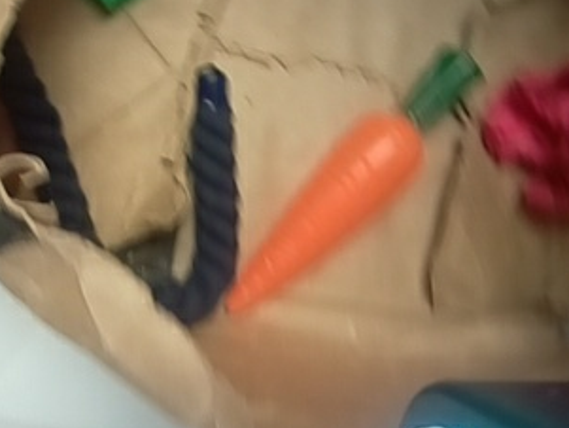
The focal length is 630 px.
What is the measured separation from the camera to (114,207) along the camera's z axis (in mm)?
237

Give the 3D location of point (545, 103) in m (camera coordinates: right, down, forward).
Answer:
(0.096, -0.041, 0.250)

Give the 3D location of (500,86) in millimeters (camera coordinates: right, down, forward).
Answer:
(86, -51, 271)

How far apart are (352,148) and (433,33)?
6.7 cm

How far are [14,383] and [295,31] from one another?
0.601ft

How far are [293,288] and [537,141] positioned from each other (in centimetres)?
11.0

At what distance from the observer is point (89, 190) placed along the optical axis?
23.7 centimetres

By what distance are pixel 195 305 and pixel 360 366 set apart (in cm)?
6.9

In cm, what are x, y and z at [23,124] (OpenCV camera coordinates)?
(-9.4, -3.4, 21.8)

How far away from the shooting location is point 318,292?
0.843ft

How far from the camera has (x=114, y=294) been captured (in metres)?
0.13

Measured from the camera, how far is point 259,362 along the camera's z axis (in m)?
0.24

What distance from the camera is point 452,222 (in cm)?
26.8

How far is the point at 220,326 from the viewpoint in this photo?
0.800 feet

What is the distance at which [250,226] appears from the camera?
252 millimetres

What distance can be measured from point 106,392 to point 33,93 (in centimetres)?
12.3

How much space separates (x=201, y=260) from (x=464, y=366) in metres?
0.11

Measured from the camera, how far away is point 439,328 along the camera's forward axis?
265mm
